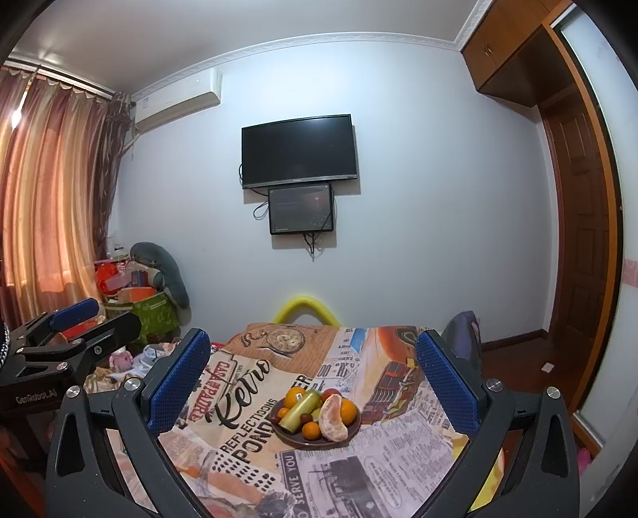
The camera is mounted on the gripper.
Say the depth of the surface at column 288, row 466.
33cm

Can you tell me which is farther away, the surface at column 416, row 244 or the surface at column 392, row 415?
the surface at column 416, row 244

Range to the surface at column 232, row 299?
166cm

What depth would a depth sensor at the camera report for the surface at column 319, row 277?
157cm

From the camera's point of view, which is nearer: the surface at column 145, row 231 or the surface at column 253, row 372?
the surface at column 253, row 372

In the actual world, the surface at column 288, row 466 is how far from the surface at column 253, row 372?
32cm

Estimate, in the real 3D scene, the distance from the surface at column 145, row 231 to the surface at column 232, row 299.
96cm

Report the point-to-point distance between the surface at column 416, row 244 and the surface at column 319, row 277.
66cm

